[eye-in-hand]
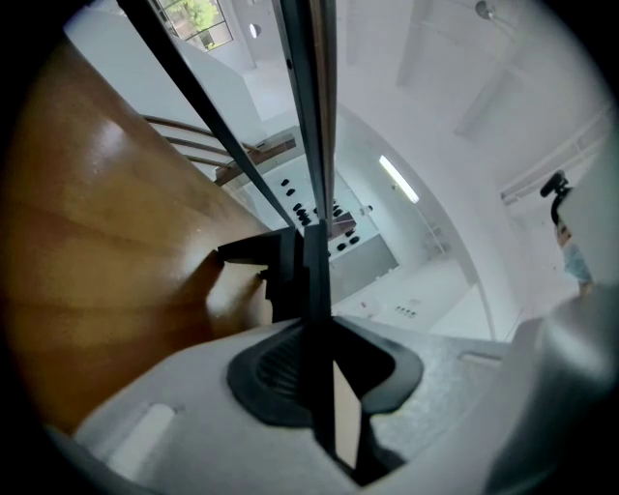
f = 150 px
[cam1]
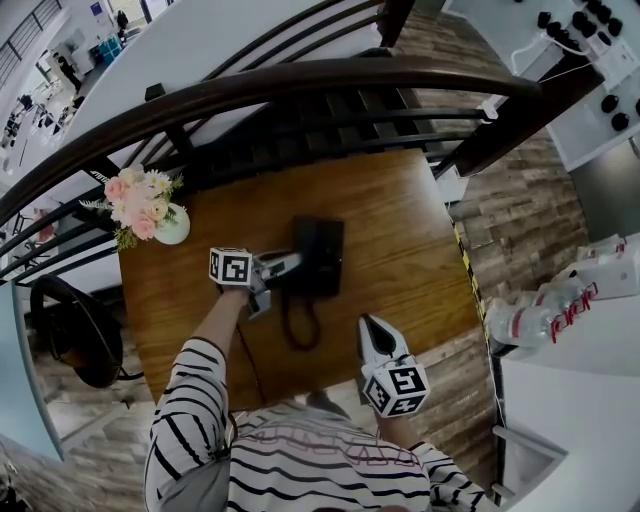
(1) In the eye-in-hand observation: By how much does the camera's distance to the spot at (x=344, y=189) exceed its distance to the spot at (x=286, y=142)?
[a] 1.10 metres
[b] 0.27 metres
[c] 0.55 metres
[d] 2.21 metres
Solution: [d] 2.21 metres
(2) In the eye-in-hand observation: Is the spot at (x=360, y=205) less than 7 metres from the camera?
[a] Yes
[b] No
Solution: [a] Yes
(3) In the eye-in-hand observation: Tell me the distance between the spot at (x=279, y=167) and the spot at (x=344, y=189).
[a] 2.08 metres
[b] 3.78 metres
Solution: [a] 2.08 metres
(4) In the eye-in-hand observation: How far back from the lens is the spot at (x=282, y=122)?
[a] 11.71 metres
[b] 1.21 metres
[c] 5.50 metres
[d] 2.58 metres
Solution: [d] 2.58 metres
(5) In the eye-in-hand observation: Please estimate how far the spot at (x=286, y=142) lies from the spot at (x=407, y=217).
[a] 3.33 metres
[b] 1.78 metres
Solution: [a] 3.33 metres
